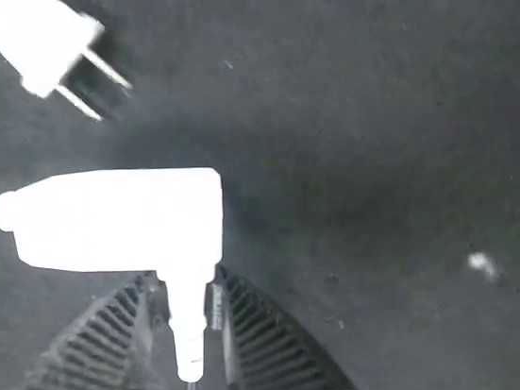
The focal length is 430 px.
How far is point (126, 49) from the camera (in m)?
0.118
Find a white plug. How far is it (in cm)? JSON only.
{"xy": [41, 35], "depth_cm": 10.8}
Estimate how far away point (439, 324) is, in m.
0.163
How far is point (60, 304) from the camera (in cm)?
17.0
